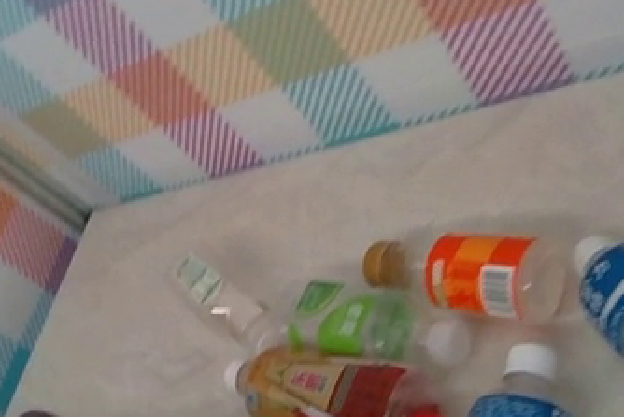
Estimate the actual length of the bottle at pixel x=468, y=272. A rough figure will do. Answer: 0.15 m.
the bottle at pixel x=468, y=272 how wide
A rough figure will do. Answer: 0.05 m.
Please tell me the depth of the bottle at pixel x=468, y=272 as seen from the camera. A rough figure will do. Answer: 0.50 m.
